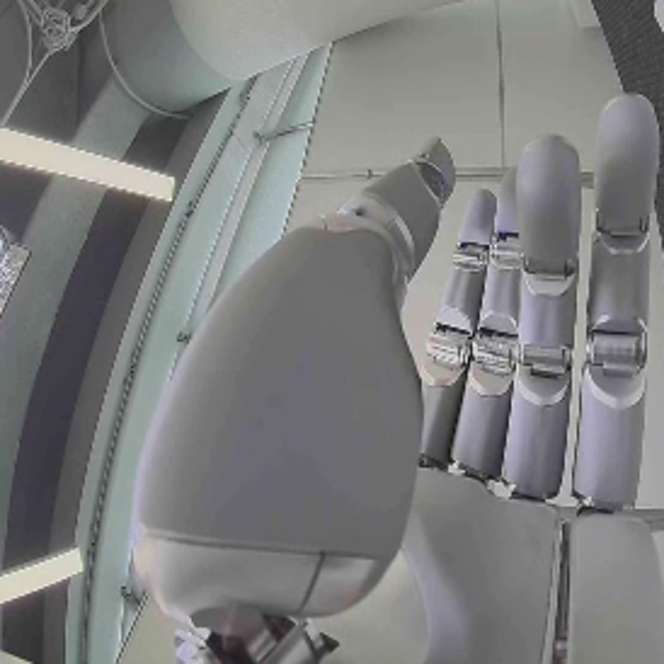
What's the range from the camera to the surface at (590, 93) in cm?
around 82.7 centimetres
Which is further into the scene, the surface at (267, 83) or the surface at (139, 398)?
the surface at (267, 83)
How far is the surface at (444, 49) from me, looking through this camera in cm?
around 122.0 centimetres
Is the camera more than 130 centimetres away from the surface at (420, 323)?
no
